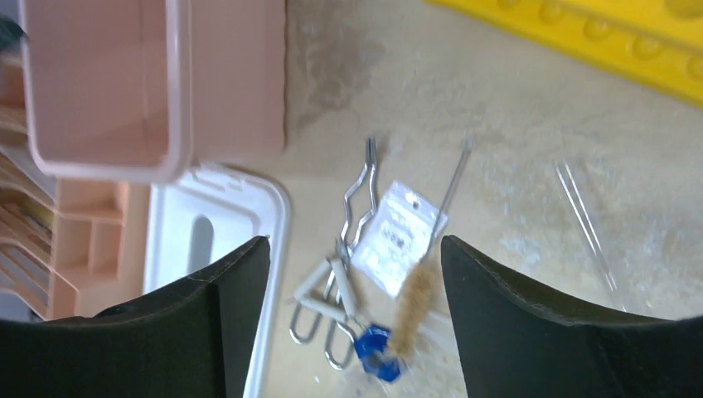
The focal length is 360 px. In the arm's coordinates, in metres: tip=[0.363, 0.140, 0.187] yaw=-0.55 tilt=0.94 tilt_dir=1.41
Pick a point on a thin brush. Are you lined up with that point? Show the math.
Thin brush: at (418, 285)
Going straight down, the gripper lands at: (452, 213)
Gap right in the picture ~ -0.027 m
Gap up in the picture ~ -0.062 m
Picture right, in the arm's axes = (cos(yaw), sin(yaw)) = (cos(-0.55), sin(-0.55)) = (0.853, -0.523)
Picture up, in the arm's axes = (-sin(yaw), cos(yaw)) = (0.523, 0.853)
Move = gap right * picture right + gap up * picture up = -0.027 * (0.853, -0.523) + (-0.062) * (0.523, 0.853) = (-0.055, -0.039) m
Goal = tip + move = (0.363, 0.140) + (-0.055, -0.039) = (0.308, 0.101) m
Length of the move = sqrt((-0.055)**2 + (-0.039)**2) = 0.067 m
Lined up (within 0.02 m)? 0.067 >= 0.02, so no
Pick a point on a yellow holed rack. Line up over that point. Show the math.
Yellow holed rack: at (633, 36)
Going straight down, the gripper lands at: (452, 213)
Gap right in the picture ~ 0.119 m
Gap up in the picture ~ 0.118 m
Picture right, in the arm's axes = (cos(yaw), sin(yaw)) = (cos(-0.55), sin(-0.55)) = (0.853, -0.523)
Picture up, in the arm's axes = (-sin(yaw), cos(yaw)) = (0.523, 0.853)
Move = gap right * picture right + gap up * picture up = 0.119 * (0.853, -0.523) + 0.118 * (0.523, 0.853) = (0.163, 0.038) m
Goal = tip + move = (0.363, 0.140) + (0.163, 0.038) = (0.526, 0.178) m
Length of the move = sqrt(0.163**2 + 0.038**2) = 0.167 m
Lined up already (within 0.02 m)? 0.167 >= 0.02, so no
